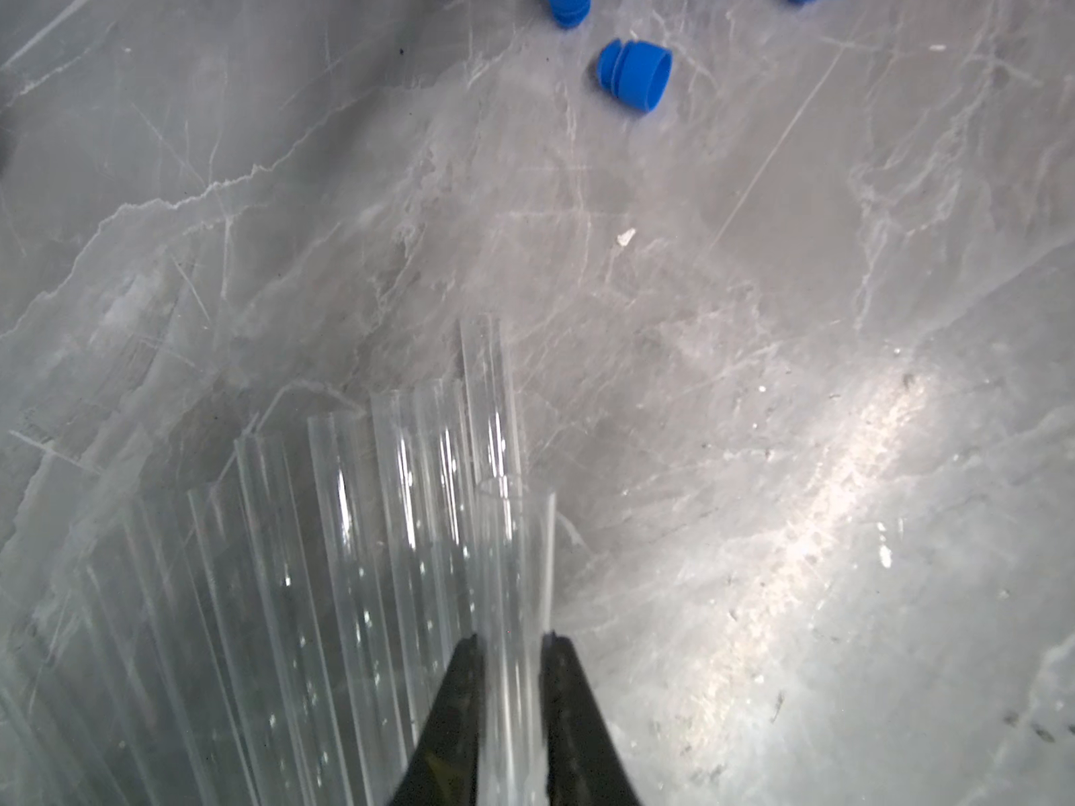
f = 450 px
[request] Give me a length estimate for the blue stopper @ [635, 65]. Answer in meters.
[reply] 0.022 m
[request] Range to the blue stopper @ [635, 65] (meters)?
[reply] 0.134 m
